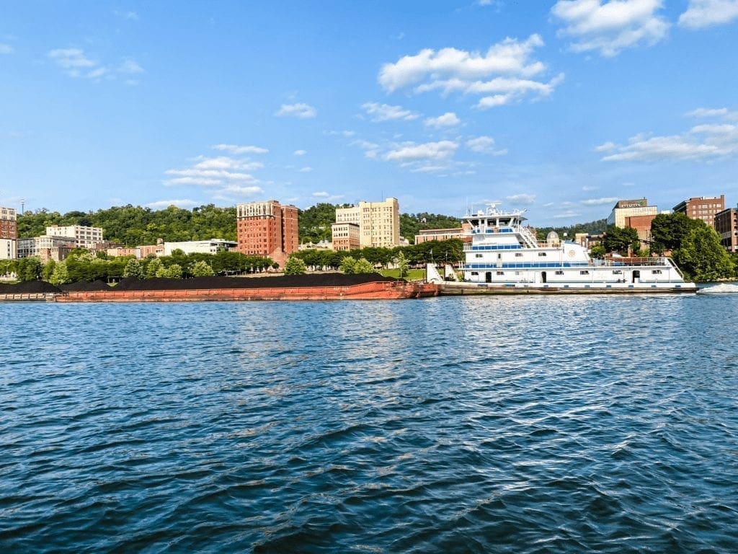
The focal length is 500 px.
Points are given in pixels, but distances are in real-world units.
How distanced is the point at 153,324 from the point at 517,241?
5302 centimetres

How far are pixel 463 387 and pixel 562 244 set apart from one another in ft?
201

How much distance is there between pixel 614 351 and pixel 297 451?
1937cm

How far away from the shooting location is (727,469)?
35.1 ft

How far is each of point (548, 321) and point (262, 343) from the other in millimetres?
22368

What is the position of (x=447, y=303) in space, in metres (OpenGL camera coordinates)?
(9.96, -3.32, -63.00)

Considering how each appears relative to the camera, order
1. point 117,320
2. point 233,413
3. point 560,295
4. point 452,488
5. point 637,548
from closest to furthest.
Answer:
point 637,548, point 452,488, point 233,413, point 117,320, point 560,295

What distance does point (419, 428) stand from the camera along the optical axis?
13789mm

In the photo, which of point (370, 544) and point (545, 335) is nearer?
point (370, 544)

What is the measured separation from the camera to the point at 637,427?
13656 mm

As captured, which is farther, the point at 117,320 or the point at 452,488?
the point at 117,320

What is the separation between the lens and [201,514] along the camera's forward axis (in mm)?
8992

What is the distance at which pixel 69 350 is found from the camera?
2966cm

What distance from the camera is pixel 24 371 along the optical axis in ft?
76.4

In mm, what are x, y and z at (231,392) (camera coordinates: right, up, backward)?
(-4973, -4190, -18078)

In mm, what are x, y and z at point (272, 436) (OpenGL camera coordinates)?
(-2575, -4254, -13359)

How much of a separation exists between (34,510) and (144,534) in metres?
2.70

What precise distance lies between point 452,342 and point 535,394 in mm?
12635

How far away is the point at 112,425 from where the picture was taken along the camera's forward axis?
1446 cm

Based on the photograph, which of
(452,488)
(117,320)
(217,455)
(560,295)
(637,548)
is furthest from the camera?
(560,295)

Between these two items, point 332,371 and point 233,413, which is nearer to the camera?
point 233,413

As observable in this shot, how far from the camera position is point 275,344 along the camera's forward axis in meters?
30.3

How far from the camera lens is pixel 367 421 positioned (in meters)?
14.5
